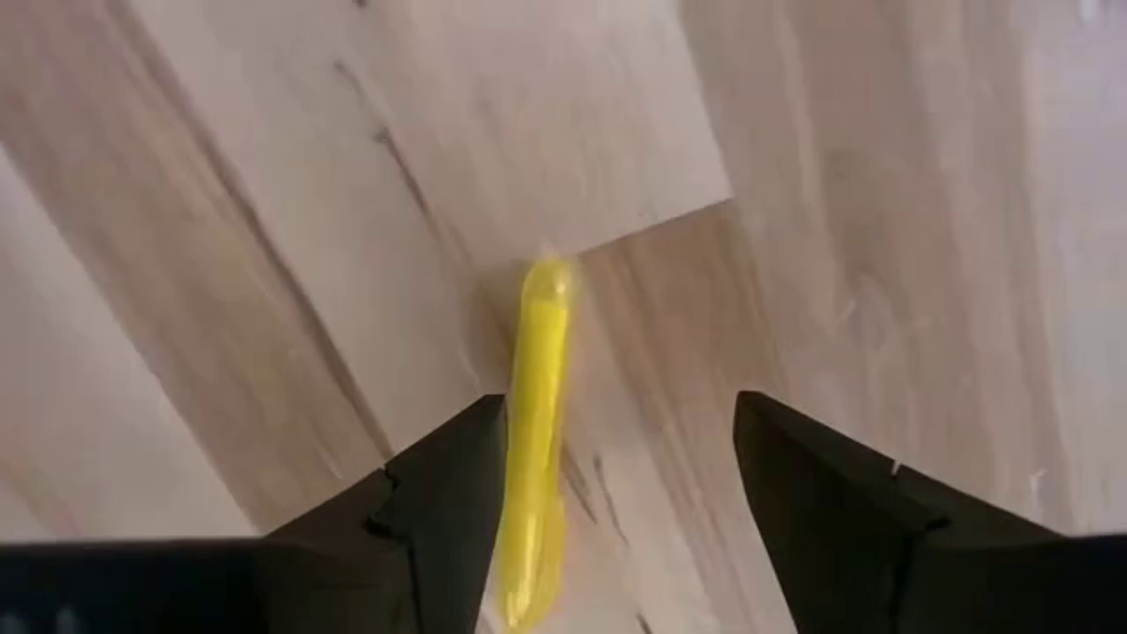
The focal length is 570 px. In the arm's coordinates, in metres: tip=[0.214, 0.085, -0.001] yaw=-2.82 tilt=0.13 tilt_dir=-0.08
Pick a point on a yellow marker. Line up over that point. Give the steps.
Yellow marker: at (536, 439)
Where the gripper would land: (632, 363)
Error right in the image ≈ -0.021 m
Error up in the image ≈ -0.014 m
Image right, in the arm's axes = (cos(yaw), sin(yaw)) = (cos(-2.82), sin(-2.82)) = (-0.949, -0.316)
Image up, in the arm's axes = (-sin(yaw), cos(yaw)) = (0.316, -0.949)
Move = error right × image right + error up × image up = -0.021 × (-0.949, -0.316) + (-0.014) × (0.316, -0.949) = (0.016, 0.020) m
New position = tip + move = (0.214, 0.085) + (0.016, 0.020) = (0.230, 0.105) m
Distance to move = √(0.016² + 0.020²) = 0.026 m
Lined up before the move (within 0.02 m)? 0.026 ≥ 0.02, so no
